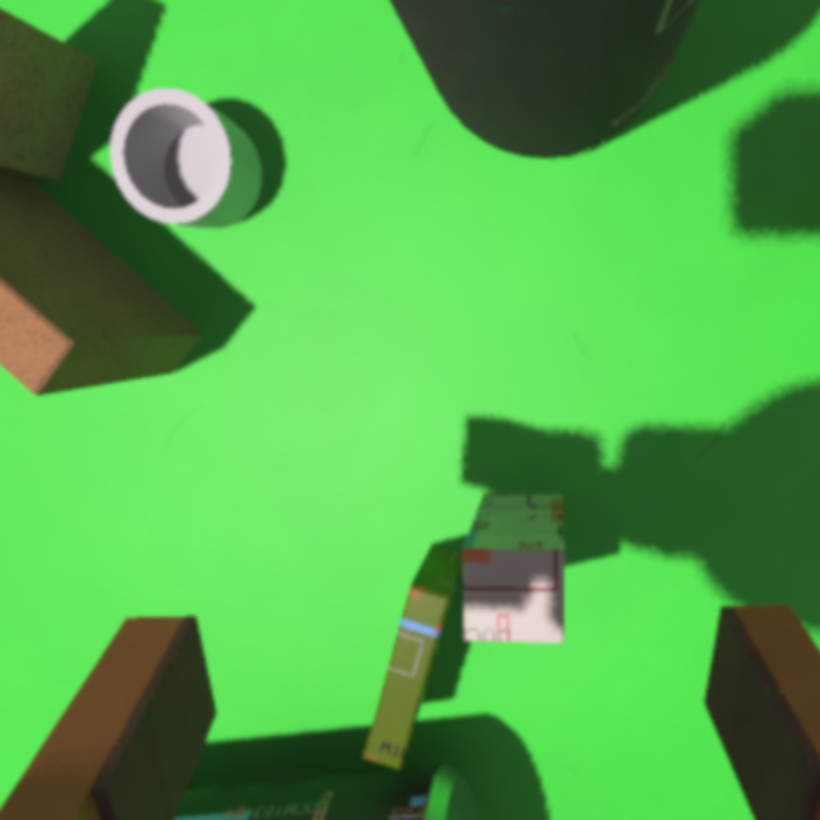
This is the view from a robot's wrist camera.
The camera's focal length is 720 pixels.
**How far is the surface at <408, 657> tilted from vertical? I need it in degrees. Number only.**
89

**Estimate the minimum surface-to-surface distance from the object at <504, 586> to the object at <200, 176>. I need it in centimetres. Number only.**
10.6

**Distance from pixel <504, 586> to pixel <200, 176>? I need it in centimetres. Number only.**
14.4

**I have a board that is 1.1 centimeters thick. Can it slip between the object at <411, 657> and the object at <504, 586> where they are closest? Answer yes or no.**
No

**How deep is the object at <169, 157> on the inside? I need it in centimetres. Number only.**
1.9

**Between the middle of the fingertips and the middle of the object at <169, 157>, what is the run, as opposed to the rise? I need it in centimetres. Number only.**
12.5

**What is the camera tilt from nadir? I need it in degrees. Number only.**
14

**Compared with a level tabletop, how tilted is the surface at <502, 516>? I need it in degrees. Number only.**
90

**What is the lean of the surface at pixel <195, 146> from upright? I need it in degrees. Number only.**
90

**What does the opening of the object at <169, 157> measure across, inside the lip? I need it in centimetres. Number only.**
2.5

